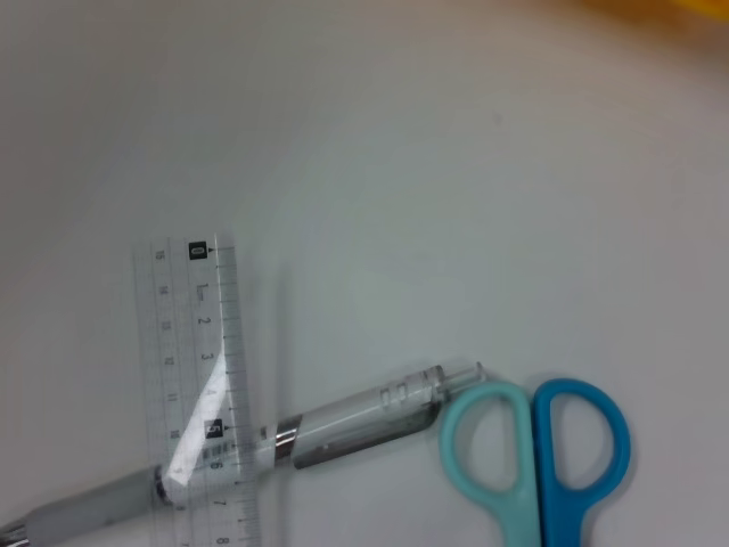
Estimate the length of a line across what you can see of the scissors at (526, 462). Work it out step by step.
Actual size ≈ 5.1 cm
Endpoints: (442, 462), (628, 462)
Apparent size = 628 - 442 = 186 px
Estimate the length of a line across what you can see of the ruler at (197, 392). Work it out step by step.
Actual size ≈ 2.9 cm
Endpoints: (145, 396), (246, 390)
Apparent size = sqrt((246 - 145)^2 + (396 - 390)^2) = 101 px
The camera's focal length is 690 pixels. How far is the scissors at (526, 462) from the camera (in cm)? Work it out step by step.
Depth = focal length * actual size / apparent size = 690 * 5.1 / 186 = 18.9 cm
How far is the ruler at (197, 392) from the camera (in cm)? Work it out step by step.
Depth = focal length * actual size / apparent size = 690 * 2.9 / 101 = 19.8 cm
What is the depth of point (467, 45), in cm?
22.9
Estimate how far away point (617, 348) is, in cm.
20.5
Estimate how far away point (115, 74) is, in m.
0.23
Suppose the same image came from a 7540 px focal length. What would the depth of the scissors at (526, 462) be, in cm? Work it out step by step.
Depth = focal length * actual size / apparent size = 7540 * 5.1 / 186 = 206.7 cm
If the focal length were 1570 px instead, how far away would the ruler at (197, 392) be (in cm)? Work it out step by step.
Depth = focal length * actual size / apparent size = 1570 * 2.9 / 101 = 45.1 cm
